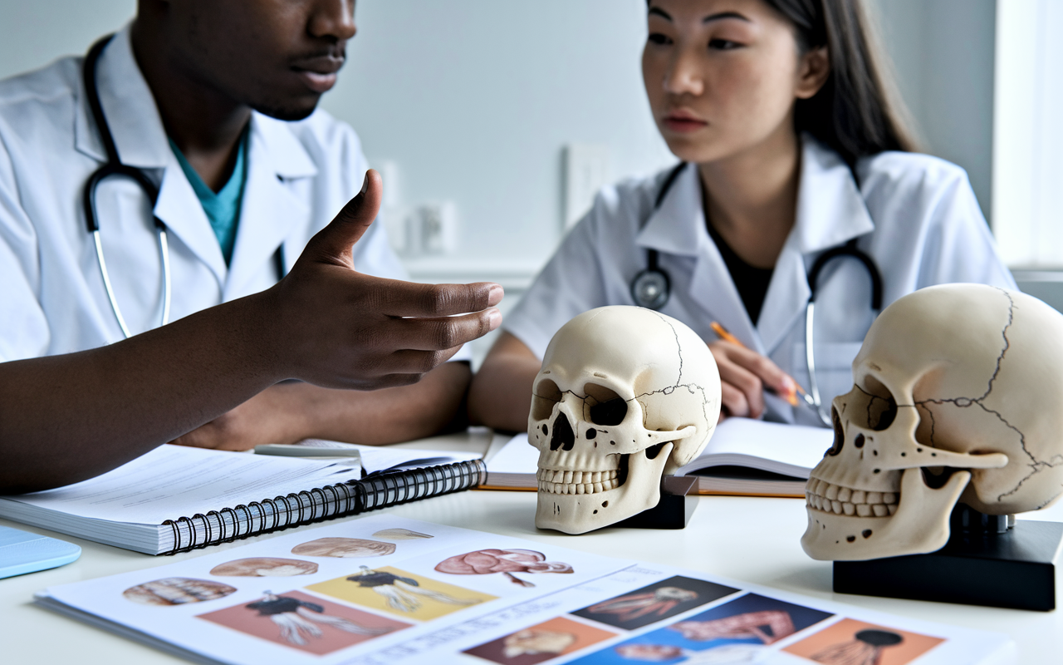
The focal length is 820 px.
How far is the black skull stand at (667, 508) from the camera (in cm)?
68.6
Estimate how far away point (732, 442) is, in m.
0.822
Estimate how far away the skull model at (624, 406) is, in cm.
67.1
